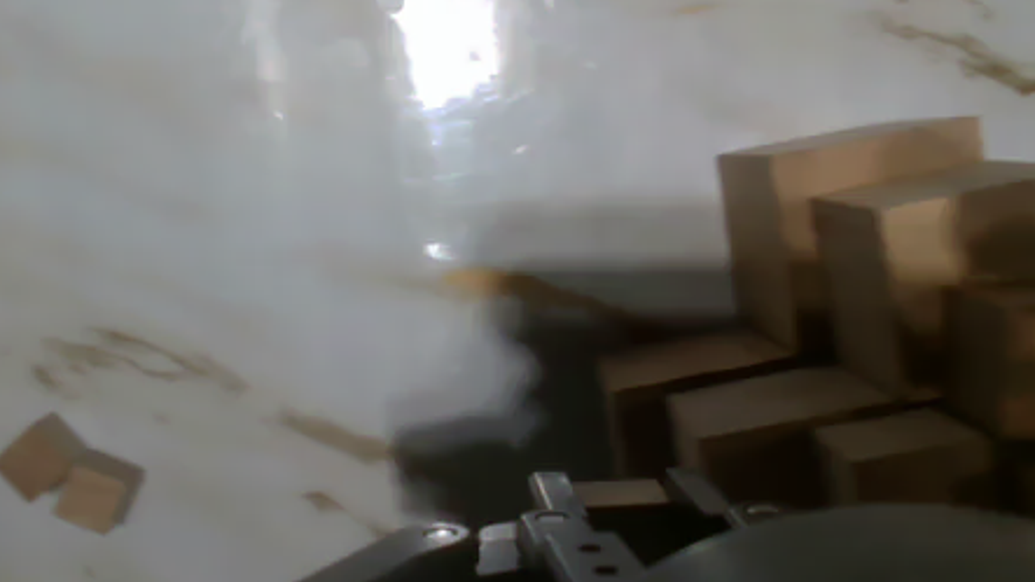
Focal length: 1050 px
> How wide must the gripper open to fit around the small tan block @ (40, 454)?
1.1 inches
